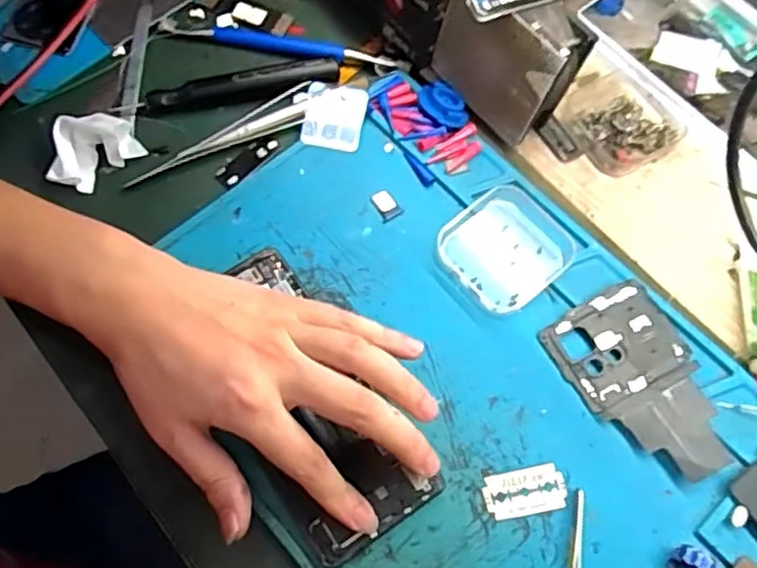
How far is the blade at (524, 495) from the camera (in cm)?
35.2
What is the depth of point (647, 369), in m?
0.366
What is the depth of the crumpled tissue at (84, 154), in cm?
41.7
